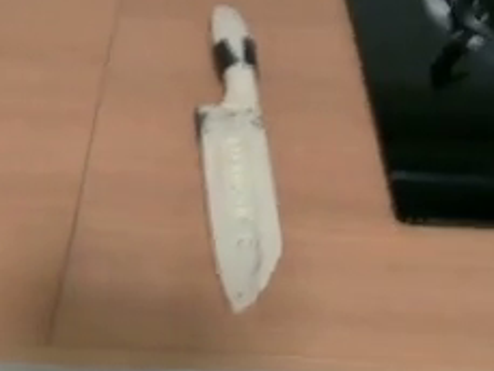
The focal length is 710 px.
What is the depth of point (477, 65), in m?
0.55
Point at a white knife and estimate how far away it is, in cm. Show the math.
Position in the image: (244, 218)
Opposite edges: (203, 163), (268, 154)
Size in pixels = √((268 - 203)² + (163 - 154)²) = 66 px
Real size ≈ 4.2 cm
Distance = focal length · real size / size in pixels = 710 · 4.2 / 66 = 45.2 cm
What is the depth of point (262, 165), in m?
0.45
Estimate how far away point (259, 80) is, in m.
0.53
